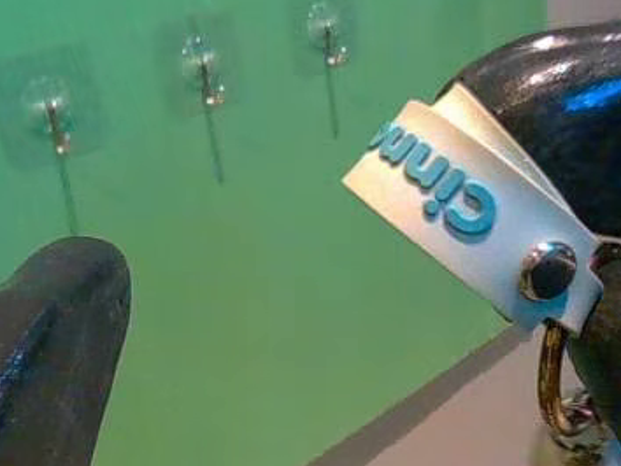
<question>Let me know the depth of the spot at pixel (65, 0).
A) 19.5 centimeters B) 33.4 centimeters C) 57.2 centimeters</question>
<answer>B</answer>
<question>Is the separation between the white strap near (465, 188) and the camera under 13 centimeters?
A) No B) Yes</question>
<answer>B</answer>
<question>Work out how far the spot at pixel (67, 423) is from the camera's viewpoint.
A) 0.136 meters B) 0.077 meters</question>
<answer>B</answer>
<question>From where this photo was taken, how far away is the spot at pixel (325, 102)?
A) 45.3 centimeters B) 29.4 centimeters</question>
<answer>A</answer>
